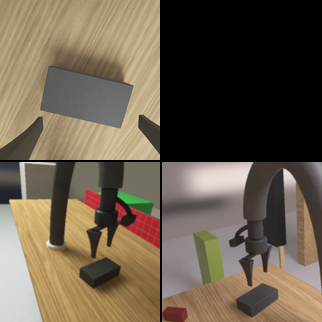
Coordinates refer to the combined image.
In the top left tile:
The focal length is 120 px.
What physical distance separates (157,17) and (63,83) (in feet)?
0.639

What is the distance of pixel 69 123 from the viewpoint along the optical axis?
0.750 feet

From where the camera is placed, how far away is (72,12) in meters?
0.201

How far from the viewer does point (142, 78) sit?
8.49 inches

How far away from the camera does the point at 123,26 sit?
203mm

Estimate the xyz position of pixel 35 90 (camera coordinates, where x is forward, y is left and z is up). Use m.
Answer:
(0.220, 0.086, -0.020)

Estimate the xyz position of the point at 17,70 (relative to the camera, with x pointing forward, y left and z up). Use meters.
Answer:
(0.215, 0.116, 0.017)

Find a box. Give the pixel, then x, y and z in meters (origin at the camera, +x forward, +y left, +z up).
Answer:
(85, 96), at (0.180, -0.009, -0.026)

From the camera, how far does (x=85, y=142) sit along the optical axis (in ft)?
0.768

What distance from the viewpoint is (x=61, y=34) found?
0.206 metres

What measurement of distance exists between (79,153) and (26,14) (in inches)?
11.11

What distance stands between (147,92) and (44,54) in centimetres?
20.4

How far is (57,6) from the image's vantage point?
0.655 feet

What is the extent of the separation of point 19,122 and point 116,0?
28.5 centimetres

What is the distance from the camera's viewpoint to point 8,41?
0.683 feet
